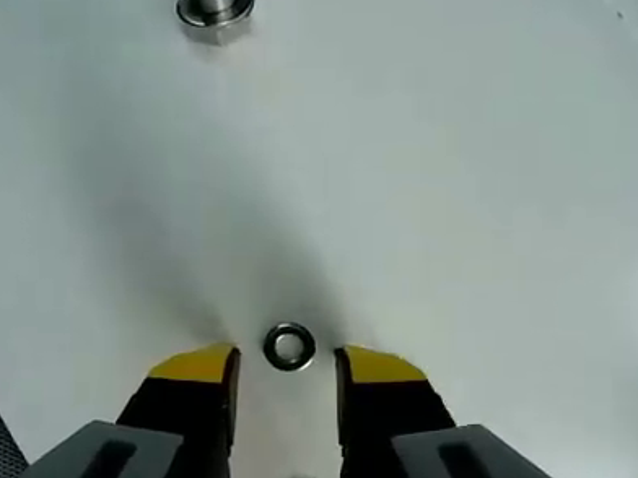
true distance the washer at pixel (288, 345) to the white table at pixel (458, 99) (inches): 5.3
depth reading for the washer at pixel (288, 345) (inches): 4.8
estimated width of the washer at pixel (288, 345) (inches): 0.7
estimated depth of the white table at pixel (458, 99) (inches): 5.7
